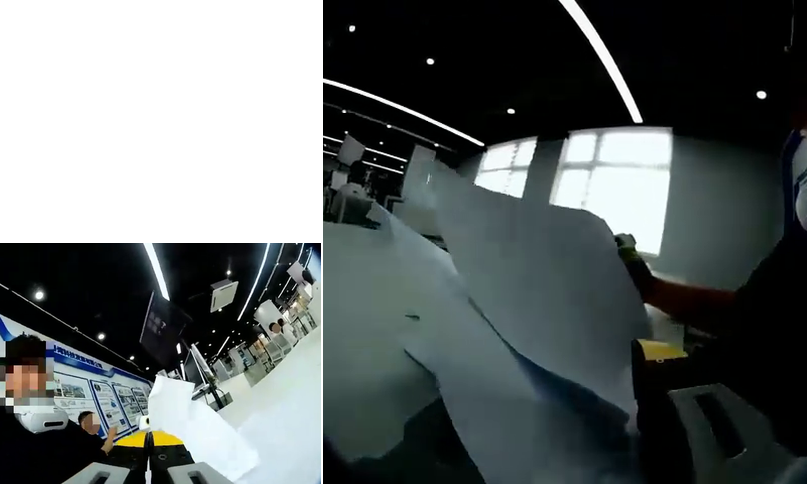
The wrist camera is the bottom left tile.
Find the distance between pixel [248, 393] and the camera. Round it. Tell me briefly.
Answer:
It's roughly 0.5 meters from the lens.
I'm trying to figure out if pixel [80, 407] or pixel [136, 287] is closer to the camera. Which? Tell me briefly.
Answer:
Pretty sure it's pixel [80, 407].
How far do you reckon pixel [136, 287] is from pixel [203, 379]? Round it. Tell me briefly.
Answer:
Estimated: 2.2 meters.
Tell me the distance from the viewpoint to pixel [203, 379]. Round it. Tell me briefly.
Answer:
About 0.7 meters.
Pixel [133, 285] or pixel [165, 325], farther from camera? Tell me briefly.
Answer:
Pixel [133, 285] is more distant.
